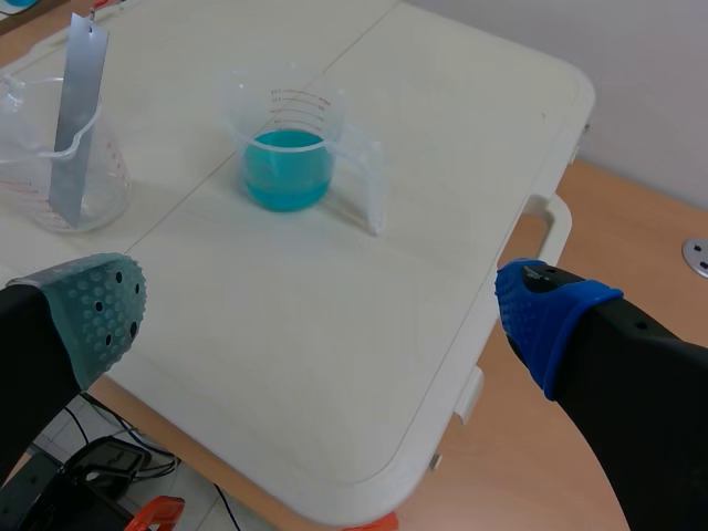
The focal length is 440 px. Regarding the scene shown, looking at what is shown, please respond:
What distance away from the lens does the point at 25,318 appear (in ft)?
0.26

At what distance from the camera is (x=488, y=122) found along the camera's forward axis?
45.1cm

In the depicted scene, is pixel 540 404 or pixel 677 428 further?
pixel 540 404

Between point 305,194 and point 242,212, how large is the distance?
0.06 meters

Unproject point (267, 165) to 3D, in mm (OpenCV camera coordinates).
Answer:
(-69, -73, 323)

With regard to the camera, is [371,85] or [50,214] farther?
[371,85]

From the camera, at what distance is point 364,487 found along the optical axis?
26.7 centimetres

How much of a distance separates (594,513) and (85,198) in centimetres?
56.2

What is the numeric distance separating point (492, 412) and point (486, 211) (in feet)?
0.80

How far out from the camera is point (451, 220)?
38.2 centimetres

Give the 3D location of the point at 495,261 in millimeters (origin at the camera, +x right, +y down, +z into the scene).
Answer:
(113, -1, 363)

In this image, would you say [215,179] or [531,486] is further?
[531,486]

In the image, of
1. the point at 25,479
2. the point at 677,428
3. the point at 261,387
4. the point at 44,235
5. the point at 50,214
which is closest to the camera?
the point at 677,428

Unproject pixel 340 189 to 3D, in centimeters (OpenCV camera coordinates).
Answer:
(-1.8, -6.6, 39.2)

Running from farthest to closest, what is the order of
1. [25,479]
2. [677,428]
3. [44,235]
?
1. [25,479]
2. [44,235]
3. [677,428]

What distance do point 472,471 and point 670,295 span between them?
1.250 feet

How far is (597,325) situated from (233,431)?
255 mm

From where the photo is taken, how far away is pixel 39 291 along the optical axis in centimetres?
8.1

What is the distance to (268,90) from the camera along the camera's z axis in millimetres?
347

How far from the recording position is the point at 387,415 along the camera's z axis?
0.29m

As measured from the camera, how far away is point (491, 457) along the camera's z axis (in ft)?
1.54

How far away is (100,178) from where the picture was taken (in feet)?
1.04

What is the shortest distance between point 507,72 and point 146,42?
0.41 meters
